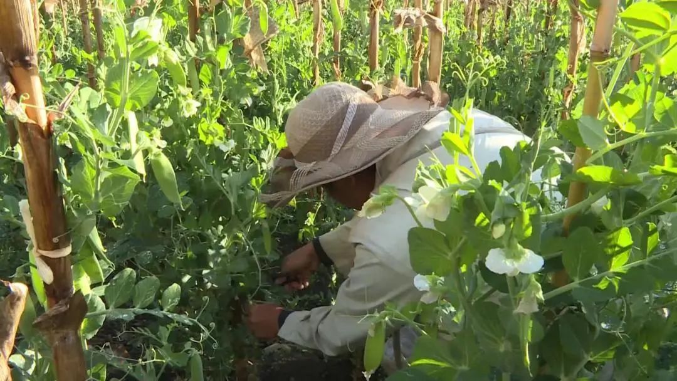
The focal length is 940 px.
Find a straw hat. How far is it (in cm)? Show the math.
Location: (338, 138)
Opposite edges: (261, 195), (440, 108)
Apparent size = √((440 − 261)² + (195 − 108)²) = 199 px
True size ≈ 36.6 cm
Depth = focal length × true size / apparent size = 940 × 36.6 / 199 = 172.9 cm
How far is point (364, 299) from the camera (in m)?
1.660
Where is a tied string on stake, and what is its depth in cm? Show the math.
Location: (38, 251)
Opposite edges: (20, 201), (53, 281)
Apparent size = √((53 − 20)² + (281 − 201)²) = 87 px
True size ≈ 10.5 cm
Depth = focal length × true size / apparent size = 940 × 10.5 / 87 = 113.4 cm
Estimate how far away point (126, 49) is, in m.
1.173
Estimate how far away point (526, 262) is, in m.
1.058
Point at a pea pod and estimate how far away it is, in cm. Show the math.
Location: (165, 176)
Opposite edges: (155, 152), (177, 203)
Apparent size = √((177 − 155)² + (203 − 152)²) = 56 px
True size ≈ 7.5 cm
Depth = focal length × true size / apparent size = 940 × 7.5 / 56 = 125.9 cm
